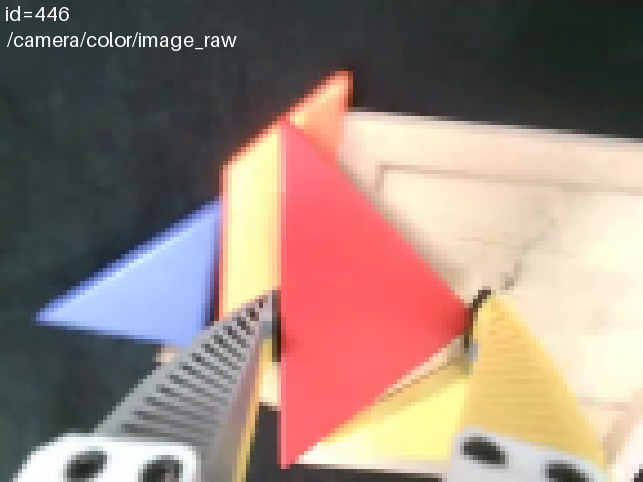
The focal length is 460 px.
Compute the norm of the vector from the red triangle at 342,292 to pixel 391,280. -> It comes to 1.3 cm.
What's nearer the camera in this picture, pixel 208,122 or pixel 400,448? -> Pretty sure it's pixel 208,122.
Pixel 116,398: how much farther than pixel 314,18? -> The gap is 5.2 cm.
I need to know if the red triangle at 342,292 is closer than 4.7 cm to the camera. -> No
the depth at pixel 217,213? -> About 11.6 cm.
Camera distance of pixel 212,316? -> About 13.3 cm.
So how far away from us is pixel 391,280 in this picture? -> I'd estimate 11.2 cm.
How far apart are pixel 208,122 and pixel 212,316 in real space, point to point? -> Best guess: 5.6 cm.
